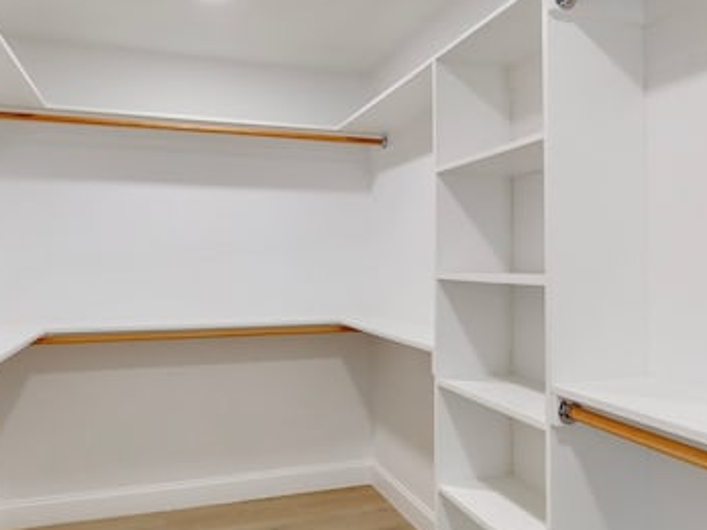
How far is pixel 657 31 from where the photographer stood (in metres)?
1.47

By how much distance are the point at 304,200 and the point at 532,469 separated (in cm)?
182

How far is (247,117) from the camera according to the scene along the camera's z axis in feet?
9.96

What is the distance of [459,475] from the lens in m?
1.97

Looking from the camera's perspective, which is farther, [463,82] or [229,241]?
[229,241]

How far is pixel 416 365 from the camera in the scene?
2.75m

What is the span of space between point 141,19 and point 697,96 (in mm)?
2272

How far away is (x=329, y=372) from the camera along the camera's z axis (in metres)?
3.14

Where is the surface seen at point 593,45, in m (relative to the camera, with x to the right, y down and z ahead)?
(0.62, -0.57, 1.45)

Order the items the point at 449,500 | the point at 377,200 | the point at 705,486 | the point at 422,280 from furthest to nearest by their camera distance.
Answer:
1. the point at 377,200
2. the point at 422,280
3. the point at 449,500
4. the point at 705,486

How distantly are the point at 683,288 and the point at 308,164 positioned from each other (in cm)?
210

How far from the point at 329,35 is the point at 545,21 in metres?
1.54

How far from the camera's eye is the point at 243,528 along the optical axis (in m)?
2.64

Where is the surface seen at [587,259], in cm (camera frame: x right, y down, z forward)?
(60, -1, 143)

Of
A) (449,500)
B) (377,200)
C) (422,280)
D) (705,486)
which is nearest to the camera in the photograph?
(705,486)

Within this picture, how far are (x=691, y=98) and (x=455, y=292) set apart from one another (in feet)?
2.91

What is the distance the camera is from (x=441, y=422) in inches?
77.2

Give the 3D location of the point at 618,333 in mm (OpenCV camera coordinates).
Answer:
(683, 176, 1452)

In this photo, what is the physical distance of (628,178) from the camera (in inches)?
57.9

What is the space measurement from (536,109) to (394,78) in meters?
1.21

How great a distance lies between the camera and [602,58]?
145 centimetres

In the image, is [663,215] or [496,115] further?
[496,115]

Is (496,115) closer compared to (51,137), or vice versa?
(496,115)
